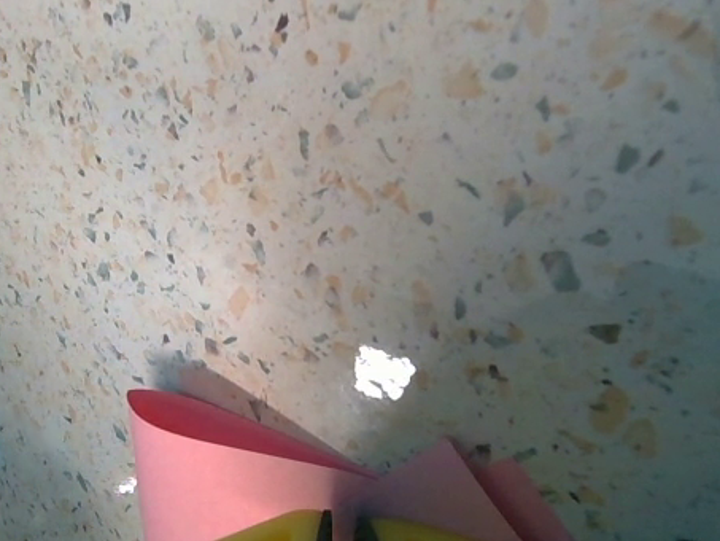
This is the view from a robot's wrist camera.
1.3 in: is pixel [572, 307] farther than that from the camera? yes
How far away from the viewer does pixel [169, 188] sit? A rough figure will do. 10 cm
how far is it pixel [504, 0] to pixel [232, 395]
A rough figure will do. 7 cm
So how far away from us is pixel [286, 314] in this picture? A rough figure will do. 9 cm
